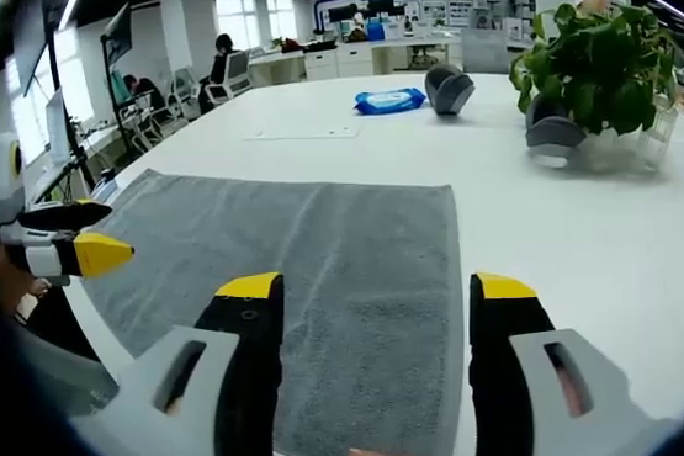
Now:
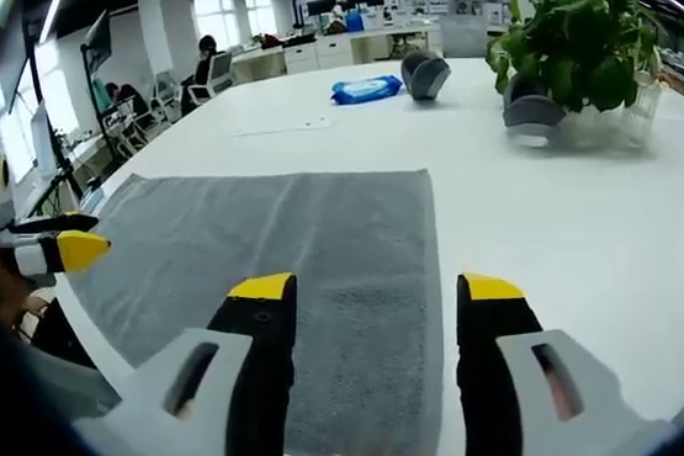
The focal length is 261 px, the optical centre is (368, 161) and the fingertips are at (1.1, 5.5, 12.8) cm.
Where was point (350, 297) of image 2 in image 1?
[374, 310]
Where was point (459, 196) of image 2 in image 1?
[481, 213]
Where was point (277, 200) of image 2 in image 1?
[301, 208]
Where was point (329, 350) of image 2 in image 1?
[351, 361]
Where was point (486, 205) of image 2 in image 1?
[507, 223]
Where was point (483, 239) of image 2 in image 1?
[504, 257]
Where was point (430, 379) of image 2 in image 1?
[449, 391]
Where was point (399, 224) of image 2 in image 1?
[423, 239]
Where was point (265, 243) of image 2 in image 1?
[288, 251]
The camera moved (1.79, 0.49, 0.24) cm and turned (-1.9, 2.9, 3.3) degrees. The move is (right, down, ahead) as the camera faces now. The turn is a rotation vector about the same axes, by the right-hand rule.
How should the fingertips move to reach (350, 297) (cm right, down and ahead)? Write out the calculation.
In image 1: (374, 310)
Lens distortion: too large to triangulate
Estimated depth ~ 20.8 cm
Right of the camera ~ -1.6 cm
Down from the camera ~ 12.1 cm
From the fingertips = (right, down, depth) - fingertips = (-1.6, 12.1, 20.8) - (1.1, 5.5, 12.8) = (-2.7, 6.6, 8.0) cm
Would closing now pinch that exact spot? no
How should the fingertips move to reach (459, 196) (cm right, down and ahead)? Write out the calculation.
In image 1: (481, 213)
Lens distortion: small
Corrected for the turn = (481, 213) rotated by (1.9, -2.9, -3.3) degrees = (468, 197)
Disparity in x = 468 - 459 = 9 px, too small to triangulate
Estimated depth ~ 30.1 cm
Right of the camera ~ 11.0 cm
Down from the camera ~ 4.3 cm
From the fingertips = (right, down, depth) - fingertips = (11.0, 4.3, 30.1) - (1.1, 5.5, 12.8) = (9.9, -1.2, 17.3) cm
Would closing now pinch that exact spot? no
